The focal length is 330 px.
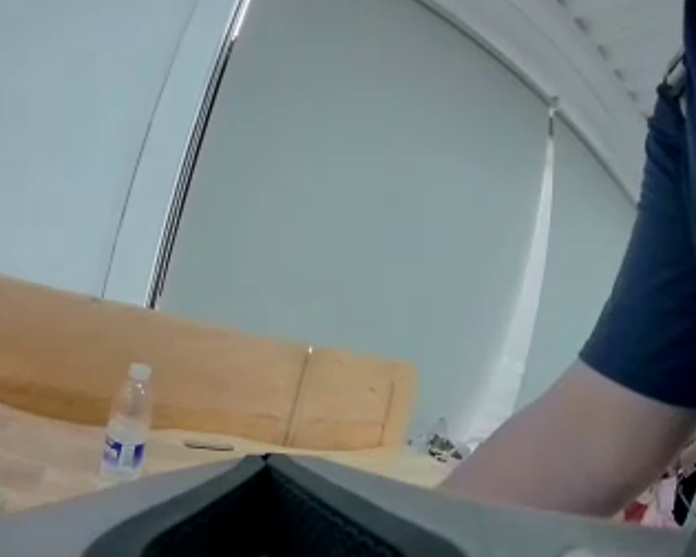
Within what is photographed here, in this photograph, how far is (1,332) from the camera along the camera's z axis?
0.48 metres

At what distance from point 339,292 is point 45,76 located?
3.620ft

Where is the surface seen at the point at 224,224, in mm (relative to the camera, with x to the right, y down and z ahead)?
(-374, -171, 967)

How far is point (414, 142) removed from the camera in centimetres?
133.0

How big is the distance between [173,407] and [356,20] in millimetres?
1523

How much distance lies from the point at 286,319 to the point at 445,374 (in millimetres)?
821

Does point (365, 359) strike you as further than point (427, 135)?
No

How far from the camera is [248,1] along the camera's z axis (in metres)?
0.97

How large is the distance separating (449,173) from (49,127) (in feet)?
4.70

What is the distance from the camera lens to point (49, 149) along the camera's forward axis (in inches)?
22.26

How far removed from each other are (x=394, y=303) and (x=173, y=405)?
2.907ft

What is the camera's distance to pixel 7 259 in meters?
0.52

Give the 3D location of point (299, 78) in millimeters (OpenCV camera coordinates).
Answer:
(-146, -706, 1074)

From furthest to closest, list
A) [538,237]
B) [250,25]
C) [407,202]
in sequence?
[538,237] → [407,202] → [250,25]

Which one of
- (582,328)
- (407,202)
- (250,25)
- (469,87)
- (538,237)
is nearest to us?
(250,25)

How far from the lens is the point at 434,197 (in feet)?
4.57

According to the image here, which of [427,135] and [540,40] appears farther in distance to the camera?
[540,40]

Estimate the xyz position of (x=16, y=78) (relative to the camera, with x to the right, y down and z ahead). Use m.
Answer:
(-0.782, -0.525, 0.502)

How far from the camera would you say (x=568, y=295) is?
200.5cm

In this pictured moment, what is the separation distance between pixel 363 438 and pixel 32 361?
93.8 cm

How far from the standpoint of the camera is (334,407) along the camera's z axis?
3.046 feet

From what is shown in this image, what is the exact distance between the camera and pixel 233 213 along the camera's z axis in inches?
38.55

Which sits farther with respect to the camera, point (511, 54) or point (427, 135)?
point (511, 54)
